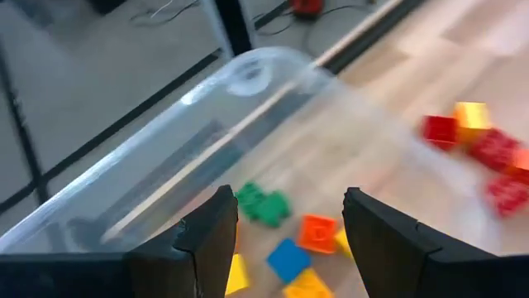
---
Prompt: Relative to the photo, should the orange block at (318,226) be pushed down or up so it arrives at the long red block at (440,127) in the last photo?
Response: up

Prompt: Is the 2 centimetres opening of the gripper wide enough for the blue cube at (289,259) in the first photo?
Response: No

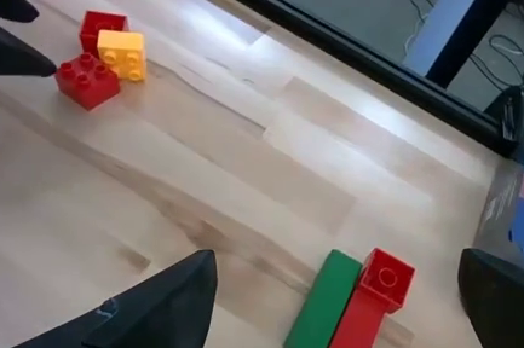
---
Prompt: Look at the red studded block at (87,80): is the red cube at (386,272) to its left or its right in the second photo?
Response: right

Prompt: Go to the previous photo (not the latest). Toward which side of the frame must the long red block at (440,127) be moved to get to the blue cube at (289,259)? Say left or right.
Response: left

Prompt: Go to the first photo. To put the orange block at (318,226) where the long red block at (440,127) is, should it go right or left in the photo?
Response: right

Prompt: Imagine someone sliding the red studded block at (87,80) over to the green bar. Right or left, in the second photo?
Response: right

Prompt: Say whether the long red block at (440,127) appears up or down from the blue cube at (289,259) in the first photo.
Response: up

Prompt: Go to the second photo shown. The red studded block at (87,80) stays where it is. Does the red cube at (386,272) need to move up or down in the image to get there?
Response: up

